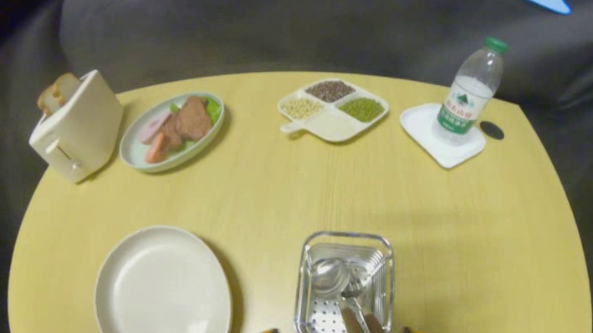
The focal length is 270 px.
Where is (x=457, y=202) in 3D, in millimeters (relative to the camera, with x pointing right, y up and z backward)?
(226, -50, -338)

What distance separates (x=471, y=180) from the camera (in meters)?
0.361

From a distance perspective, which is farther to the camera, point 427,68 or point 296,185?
point 427,68

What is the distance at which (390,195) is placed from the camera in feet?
1.171

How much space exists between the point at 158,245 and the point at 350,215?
0.265 meters

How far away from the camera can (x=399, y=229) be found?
320 millimetres

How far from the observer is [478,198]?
1.112 feet

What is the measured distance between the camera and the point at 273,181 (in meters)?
0.393

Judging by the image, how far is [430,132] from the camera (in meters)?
0.429

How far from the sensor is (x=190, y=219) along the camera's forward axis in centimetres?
36.5

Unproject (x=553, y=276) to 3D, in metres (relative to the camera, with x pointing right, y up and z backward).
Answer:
(0.369, -0.159, -0.234)

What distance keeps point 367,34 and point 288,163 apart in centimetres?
39.9

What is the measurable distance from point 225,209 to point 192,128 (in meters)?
0.192

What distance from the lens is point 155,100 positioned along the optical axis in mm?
612

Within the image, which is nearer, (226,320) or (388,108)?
(226,320)

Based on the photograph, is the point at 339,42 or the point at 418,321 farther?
the point at 339,42

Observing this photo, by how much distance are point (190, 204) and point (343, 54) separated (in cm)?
49.5

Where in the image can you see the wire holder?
(344,285)
